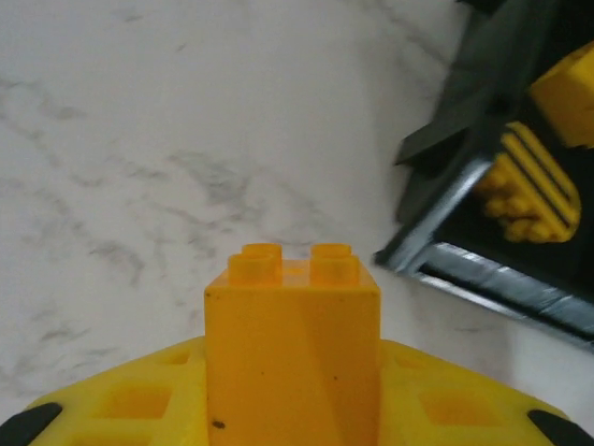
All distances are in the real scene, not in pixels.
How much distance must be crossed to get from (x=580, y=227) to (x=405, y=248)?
0.117 meters

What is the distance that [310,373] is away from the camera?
7.8 centimetres

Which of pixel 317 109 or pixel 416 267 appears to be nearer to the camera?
pixel 416 267

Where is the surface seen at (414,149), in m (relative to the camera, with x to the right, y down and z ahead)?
(0.050, -0.031, 0.183)

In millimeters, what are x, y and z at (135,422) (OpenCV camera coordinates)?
(-23, 29, 59)

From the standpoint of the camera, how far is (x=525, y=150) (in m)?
0.182

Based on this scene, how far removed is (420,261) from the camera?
16.8cm

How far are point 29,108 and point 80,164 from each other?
1.31 inches

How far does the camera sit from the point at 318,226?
20.0cm

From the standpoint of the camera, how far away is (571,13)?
224mm

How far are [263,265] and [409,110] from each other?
15.7 cm

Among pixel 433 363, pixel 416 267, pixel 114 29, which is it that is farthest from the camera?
pixel 114 29

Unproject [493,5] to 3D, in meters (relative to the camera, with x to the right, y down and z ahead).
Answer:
(0.093, -0.103, 0.202)

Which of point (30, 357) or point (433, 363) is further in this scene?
point (30, 357)

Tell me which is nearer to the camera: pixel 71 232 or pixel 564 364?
pixel 71 232

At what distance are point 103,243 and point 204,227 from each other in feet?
0.147

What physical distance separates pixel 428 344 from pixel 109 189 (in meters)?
0.167

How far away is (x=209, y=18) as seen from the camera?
0.651 feet

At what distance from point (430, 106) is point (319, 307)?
0.547ft

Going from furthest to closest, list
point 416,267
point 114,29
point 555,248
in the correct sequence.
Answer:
point 555,248 → point 114,29 → point 416,267

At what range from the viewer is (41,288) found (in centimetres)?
18.0

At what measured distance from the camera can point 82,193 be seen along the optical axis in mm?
185

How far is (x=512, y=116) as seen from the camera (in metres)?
0.132
